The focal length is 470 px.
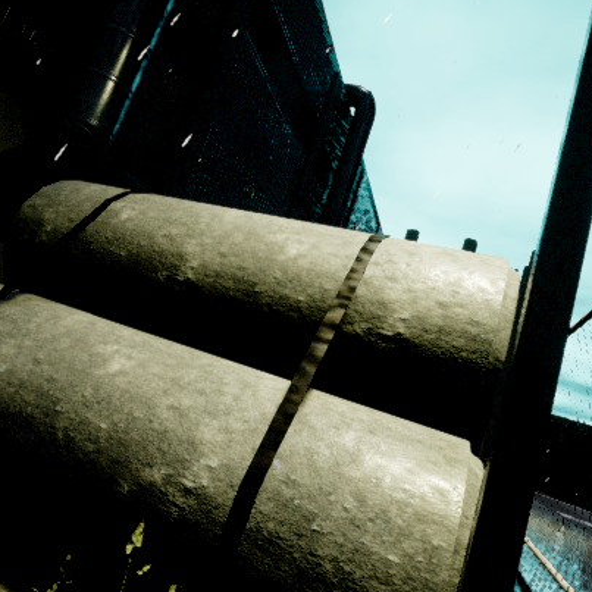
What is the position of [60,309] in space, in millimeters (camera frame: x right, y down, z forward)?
(-2367, 133, 4550)

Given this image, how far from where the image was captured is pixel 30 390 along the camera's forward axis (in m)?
3.57

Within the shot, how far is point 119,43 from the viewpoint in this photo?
7.32 metres

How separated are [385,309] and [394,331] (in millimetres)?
201

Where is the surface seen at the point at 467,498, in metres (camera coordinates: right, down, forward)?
(1.01, 1.21, 2.92)

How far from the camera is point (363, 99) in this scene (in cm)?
2159

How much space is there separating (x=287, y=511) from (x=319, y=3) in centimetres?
1818

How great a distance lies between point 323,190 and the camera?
22.7m

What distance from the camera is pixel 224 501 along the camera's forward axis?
9.60 ft

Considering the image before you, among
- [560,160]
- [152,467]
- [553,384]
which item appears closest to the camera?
[553,384]

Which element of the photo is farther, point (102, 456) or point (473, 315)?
point (473, 315)

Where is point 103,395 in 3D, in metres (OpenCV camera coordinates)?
(-1.47, 0.76, 3.48)

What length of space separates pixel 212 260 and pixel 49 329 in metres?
1.63

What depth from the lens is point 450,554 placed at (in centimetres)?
262

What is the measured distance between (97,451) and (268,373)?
1.52 meters

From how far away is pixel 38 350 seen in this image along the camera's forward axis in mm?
3835

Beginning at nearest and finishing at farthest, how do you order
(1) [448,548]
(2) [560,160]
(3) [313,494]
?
(2) [560,160]
(1) [448,548]
(3) [313,494]

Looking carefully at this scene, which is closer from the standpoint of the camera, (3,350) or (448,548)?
(448,548)

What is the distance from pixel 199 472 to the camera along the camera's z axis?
3.03 metres

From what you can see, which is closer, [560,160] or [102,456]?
[560,160]

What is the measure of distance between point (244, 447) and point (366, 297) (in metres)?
1.68

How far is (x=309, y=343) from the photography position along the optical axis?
4.17m

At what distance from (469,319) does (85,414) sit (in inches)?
119
